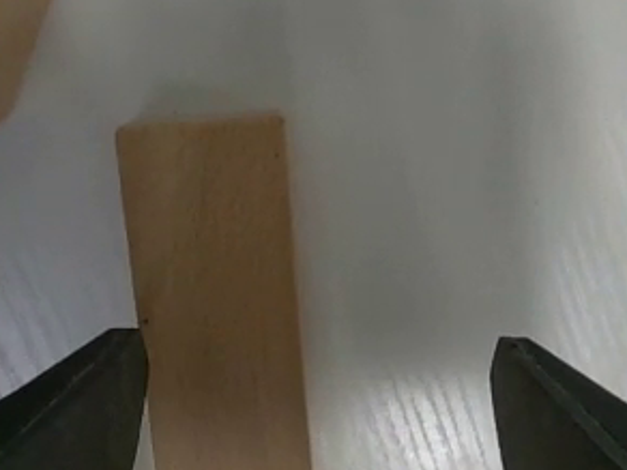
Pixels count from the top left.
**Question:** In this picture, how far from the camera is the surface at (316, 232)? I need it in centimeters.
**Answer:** 16.6 centimeters

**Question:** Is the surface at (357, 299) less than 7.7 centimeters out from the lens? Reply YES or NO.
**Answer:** NO

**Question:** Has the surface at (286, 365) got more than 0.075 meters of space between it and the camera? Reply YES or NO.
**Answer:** YES

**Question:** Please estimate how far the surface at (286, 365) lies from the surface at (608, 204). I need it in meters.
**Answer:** 0.071 meters

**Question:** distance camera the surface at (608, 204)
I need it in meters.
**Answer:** 0.166 meters

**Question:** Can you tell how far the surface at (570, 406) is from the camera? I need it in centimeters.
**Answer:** 10.6 centimeters

